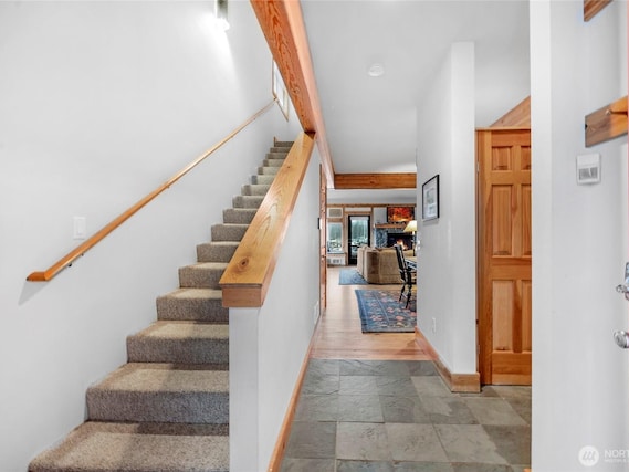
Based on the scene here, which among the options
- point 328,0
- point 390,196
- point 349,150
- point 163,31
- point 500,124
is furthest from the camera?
point 390,196

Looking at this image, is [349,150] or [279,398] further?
[349,150]

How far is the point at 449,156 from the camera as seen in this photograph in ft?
7.68

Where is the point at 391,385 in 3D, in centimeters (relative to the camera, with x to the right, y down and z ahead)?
(62, 119, 236)

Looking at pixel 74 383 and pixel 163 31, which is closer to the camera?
pixel 74 383

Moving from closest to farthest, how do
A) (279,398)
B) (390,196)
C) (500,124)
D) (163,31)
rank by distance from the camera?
(279,398) < (163,31) < (500,124) < (390,196)

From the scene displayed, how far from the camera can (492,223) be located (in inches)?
93.3

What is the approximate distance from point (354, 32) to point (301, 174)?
1156 millimetres

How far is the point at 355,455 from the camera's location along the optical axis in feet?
5.27

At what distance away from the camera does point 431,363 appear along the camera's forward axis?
2739 mm

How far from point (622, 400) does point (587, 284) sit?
0.42 meters

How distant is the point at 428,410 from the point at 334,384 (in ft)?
2.38

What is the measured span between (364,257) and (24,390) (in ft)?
25.0

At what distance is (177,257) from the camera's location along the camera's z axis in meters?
2.57

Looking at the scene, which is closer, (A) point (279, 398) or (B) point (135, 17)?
(A) point (279, 398)

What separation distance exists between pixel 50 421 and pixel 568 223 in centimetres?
248

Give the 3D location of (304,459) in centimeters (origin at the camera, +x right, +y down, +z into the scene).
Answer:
(-5, 119, 159)

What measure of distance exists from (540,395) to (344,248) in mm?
11787

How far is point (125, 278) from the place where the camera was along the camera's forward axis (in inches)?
78.5

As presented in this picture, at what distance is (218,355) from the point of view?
6.23 ft

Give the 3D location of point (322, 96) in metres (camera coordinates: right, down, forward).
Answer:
(0.09, -1.54, 3.29)

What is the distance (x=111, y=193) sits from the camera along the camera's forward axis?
6.18ft

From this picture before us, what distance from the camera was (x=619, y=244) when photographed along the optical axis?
1.07 m
